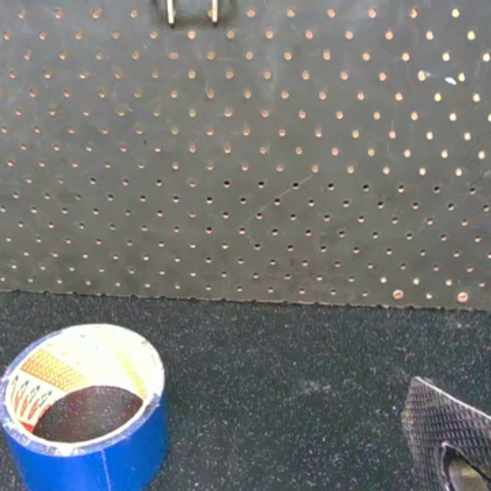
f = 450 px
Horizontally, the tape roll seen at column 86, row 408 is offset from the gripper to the left.
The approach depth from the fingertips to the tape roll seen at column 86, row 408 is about 13 cm.
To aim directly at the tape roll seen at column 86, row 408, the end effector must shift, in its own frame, down.
